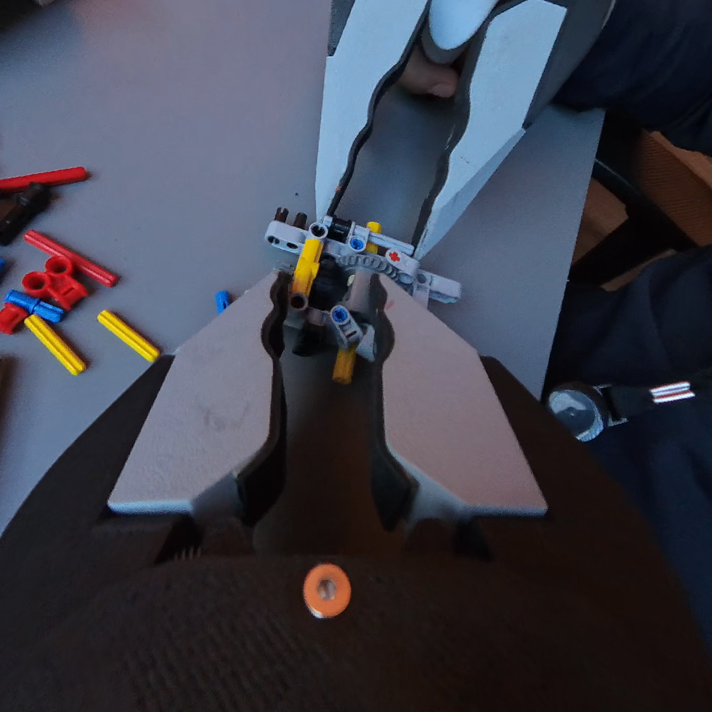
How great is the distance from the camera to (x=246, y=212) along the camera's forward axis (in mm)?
163

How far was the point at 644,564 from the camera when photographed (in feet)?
0.21

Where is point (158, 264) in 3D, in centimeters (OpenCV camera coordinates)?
(-7.6, -3.6, 14.3)

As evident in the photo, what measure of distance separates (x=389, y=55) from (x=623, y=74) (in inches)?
8.91

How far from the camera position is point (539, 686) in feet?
0.16

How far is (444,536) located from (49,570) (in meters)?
0.06

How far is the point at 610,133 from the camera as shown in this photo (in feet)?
1.19

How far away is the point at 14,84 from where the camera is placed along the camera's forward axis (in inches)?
5.17

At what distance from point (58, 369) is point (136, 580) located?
0.329ft

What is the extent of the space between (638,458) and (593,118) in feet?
0.88

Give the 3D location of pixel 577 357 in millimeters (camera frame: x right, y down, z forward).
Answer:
(140, -3, 265)

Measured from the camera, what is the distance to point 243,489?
0.07m

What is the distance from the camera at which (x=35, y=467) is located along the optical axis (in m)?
0.12

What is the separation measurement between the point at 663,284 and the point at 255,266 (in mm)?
252

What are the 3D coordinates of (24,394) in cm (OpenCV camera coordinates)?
(-10.2, 1.1, 11.8)

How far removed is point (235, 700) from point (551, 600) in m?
0.04

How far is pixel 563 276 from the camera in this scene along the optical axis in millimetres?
247

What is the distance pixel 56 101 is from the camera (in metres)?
0.14
